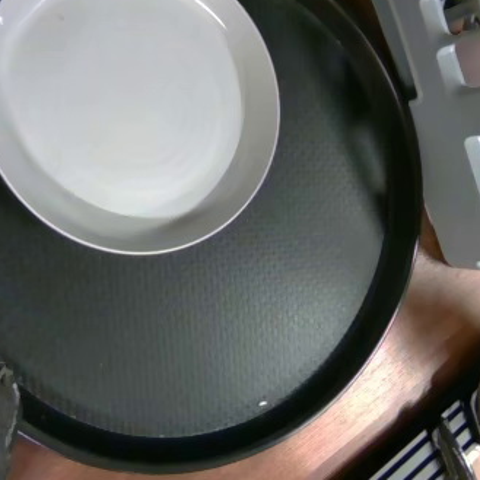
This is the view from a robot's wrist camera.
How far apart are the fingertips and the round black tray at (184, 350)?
~9.8 inches
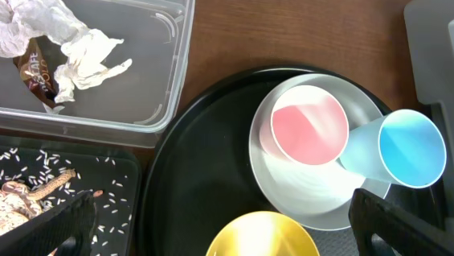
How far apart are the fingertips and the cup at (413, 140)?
~10.8 inches
